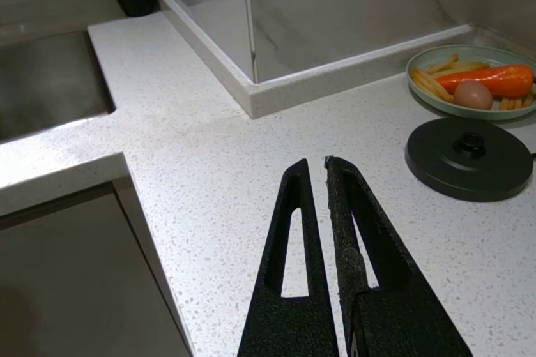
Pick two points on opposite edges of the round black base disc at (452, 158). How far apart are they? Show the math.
Actual size ~ 13.6 cm
Opposite edges: (405, 152), (532, 168)
Apparent size = sqrt((532 - 405)**2 + (168 - 152)**2) = 128 px
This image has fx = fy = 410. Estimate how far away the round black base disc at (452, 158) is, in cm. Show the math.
Distance = focal length * actual size / apparent size = 410 * 13.6 / 128 = 43.6 cm
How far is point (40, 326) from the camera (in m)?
0.648
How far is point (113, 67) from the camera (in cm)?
69.0
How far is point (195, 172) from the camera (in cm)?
48.7
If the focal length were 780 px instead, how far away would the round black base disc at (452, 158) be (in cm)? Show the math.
Distance = focal length * actual size / apparent size = 780 * 13.6 / 128 = 82.9 cm
